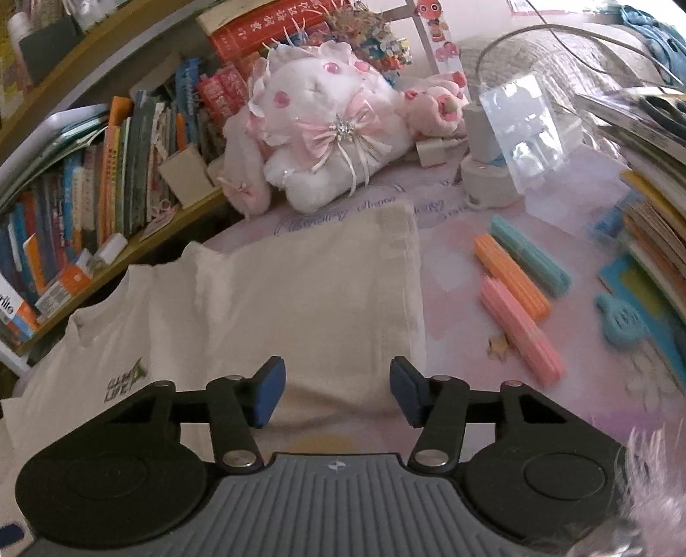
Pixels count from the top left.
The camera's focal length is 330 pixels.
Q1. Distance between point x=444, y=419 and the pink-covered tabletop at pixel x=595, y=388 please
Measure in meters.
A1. 0.117

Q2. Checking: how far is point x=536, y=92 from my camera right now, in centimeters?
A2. 21.9

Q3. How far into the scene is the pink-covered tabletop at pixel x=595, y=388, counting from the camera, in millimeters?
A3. 121

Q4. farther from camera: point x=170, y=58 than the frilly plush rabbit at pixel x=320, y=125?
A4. Yes

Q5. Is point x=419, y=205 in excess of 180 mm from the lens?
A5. Yes

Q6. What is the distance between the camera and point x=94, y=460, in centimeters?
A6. 4.3

